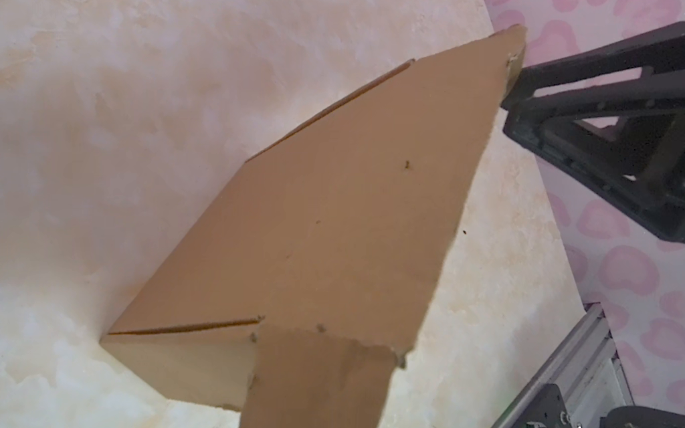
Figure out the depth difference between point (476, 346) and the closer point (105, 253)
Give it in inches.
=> 9.4 in farther.
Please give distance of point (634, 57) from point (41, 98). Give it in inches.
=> They're about 11.7 in apart.
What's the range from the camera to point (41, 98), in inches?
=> Point (41, 98) sits about 9.2 in away.
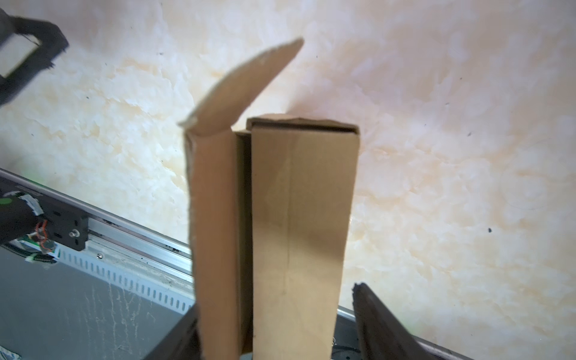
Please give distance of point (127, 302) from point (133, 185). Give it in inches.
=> They're about 8.5 in apart.
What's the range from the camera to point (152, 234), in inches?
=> Point (152, 234) sits about 12.5 in away.
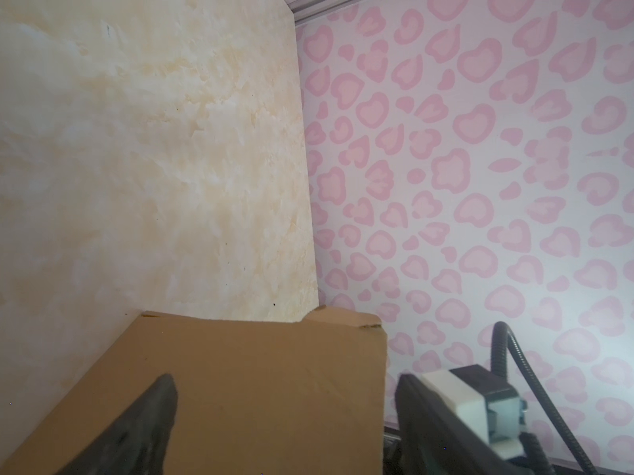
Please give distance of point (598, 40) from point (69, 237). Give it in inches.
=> They're about 31.8 in apart.
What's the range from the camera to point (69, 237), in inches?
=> Point (69, 237) sits about 6.4 in away.
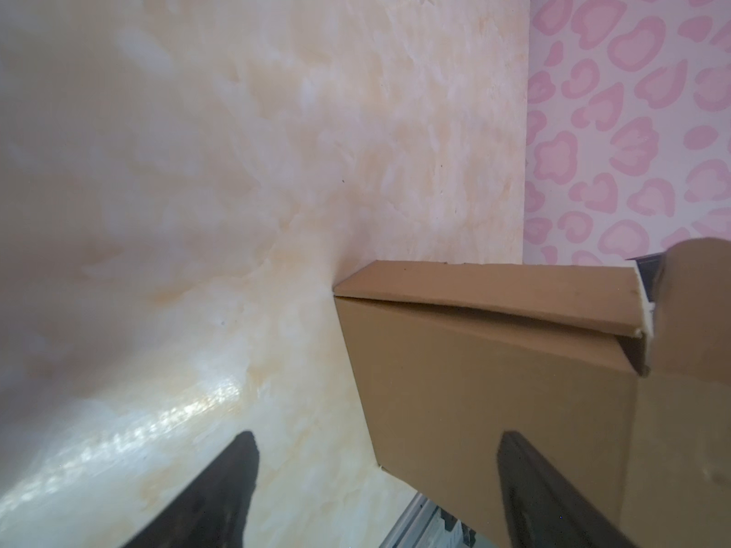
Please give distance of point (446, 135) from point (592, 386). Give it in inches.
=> They're about 10.3 in apart.
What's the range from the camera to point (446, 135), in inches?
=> Point (446, 135) sits about 12.2 in away.
